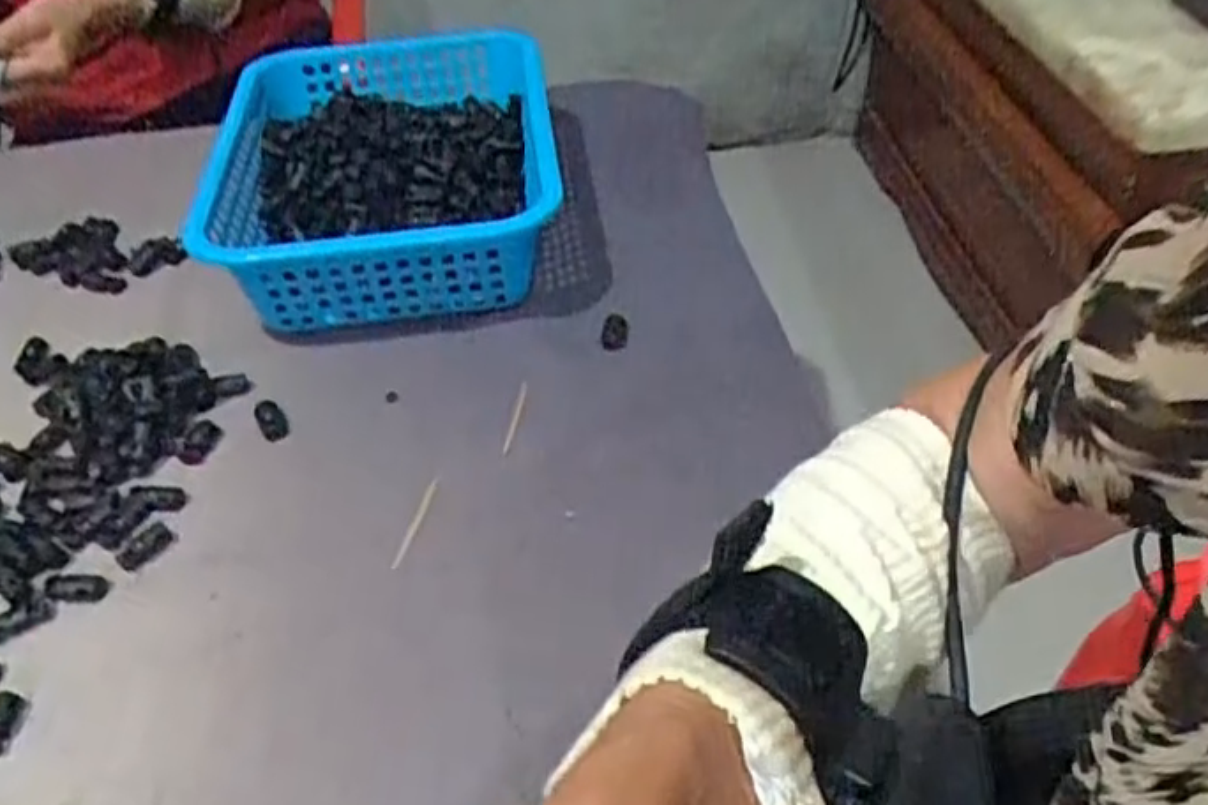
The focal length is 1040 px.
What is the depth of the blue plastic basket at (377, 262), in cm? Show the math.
Edge pixels: (193, 198), (562, 198)
Actual size ≈ 25.7 cm
Apparent size = 562 − 193 = 369 px
Distance from the camera = focal length × actual size ÷ apparent size = 1040 × 25.7 ÷ 369 = 72.4 cm
